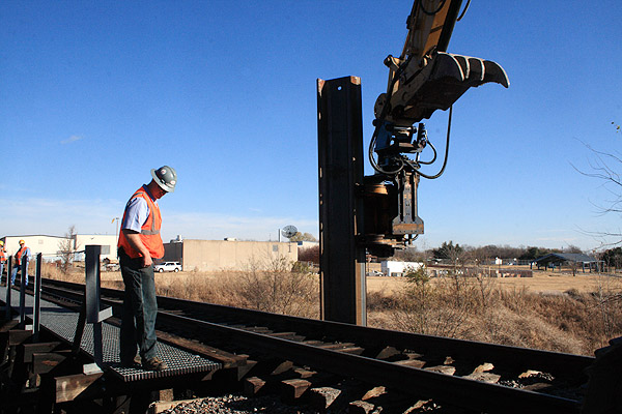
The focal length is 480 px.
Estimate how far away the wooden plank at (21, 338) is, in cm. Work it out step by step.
Endpoints: (8, 336), (31, 336)
Real size: about 32.4 cm
Size in the image = 31 - 8 = 23 px
Depth = focal length * real size / size in the image = 480 * 32.4 / 23 = 676.2 cm
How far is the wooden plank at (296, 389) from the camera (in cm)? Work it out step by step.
Endpoints: (281, 384), (311, 384)
Real size: about 26.9 cm
Size in the image = 311 - 281 = 30 px
Depth = focal length * real size / size in the image = 480 * 26.9 / 30 = 430.4 cm
